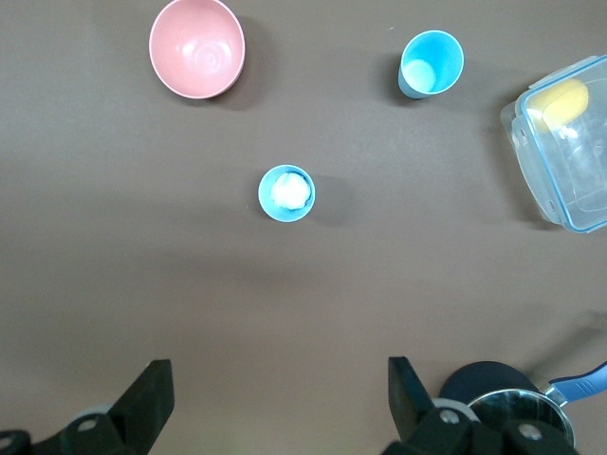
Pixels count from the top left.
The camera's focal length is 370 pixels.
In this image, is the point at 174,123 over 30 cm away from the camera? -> Yep
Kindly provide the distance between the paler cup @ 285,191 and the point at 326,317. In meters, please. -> 0.21 m
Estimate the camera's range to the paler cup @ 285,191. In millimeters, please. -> 551 mm
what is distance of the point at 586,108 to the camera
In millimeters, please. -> 472 mm
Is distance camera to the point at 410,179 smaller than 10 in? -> Nope
